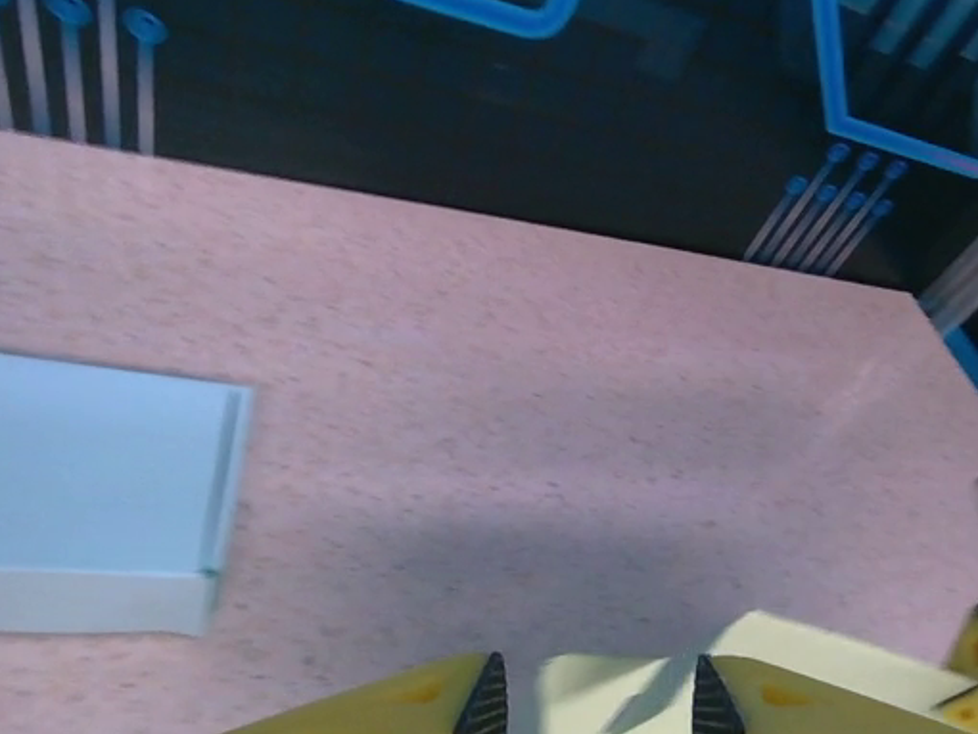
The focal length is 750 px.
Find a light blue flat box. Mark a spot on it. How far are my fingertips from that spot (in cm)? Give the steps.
Where the fingertips would meet: pixel (600, 692), depth ≈ 9.3 cm
Light blue flat box: pixel (94, 487), depth ≈ 29.6 cm
Ahead = object depth − fingertip depth = 29.6 − 9.3 = 20.3 cm
Right of the fingertips ≈ -20.0 cm
Down from the fingertips ≈ -0.7 cm
Distance = √(ahead² + right² + down²) = √(20.3² + (-20.0)² + (-0.7)²) = 28.5 cm
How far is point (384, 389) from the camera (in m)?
0.441
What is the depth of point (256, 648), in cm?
32.4
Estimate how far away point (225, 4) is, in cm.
42.7
